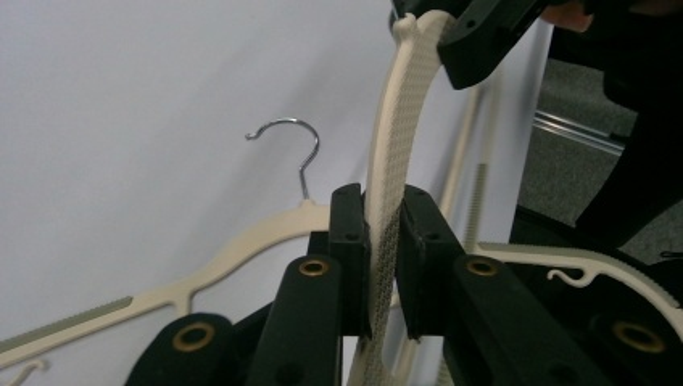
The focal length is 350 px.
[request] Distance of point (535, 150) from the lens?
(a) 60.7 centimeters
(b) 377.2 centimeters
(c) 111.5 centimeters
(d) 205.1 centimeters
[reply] c
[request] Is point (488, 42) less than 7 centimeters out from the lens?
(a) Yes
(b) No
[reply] b
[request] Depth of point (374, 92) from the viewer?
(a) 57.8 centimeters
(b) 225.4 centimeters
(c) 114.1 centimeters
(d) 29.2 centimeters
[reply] d
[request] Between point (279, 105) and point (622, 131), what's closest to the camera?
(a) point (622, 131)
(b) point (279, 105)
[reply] b
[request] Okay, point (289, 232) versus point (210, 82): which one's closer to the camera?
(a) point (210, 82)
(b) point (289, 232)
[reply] b
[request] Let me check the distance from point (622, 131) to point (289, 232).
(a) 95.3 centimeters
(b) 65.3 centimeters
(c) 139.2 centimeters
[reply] c
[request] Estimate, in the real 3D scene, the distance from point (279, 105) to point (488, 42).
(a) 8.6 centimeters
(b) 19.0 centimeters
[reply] b
